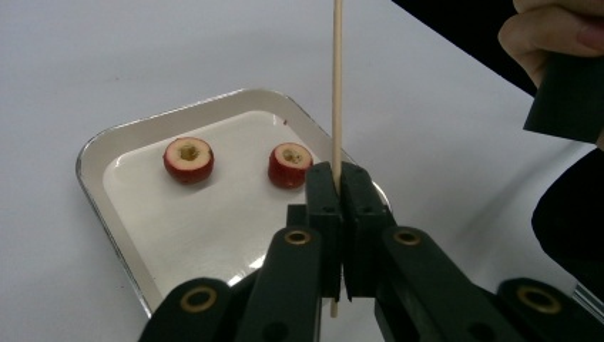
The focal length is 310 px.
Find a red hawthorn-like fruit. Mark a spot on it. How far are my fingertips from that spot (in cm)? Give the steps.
Where the fingertips would meet: pixel (328, 191), depth ≈ 11.4 cm
Red hawthorn-like fruit: pixel (187, 154), depth ≈ 19.3 cm
Ahead = object depth - fingertip depth = 19.3 - 11.4 = 7.9 cm
Right of the fingertips ≈ -8.1 cm
Down from the fingertips ≈ -1.8 cm
Distance = sqrt(ahead^2 + right^2 + down^2) = sqrt(7.9^2 + (-8.1)^2 + (-1.8)^2) = 11.5 cm
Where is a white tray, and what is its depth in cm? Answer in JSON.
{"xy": [190, 231], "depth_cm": 17.6}
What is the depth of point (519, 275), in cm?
21.7
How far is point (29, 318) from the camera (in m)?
0.14
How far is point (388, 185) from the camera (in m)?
0.24
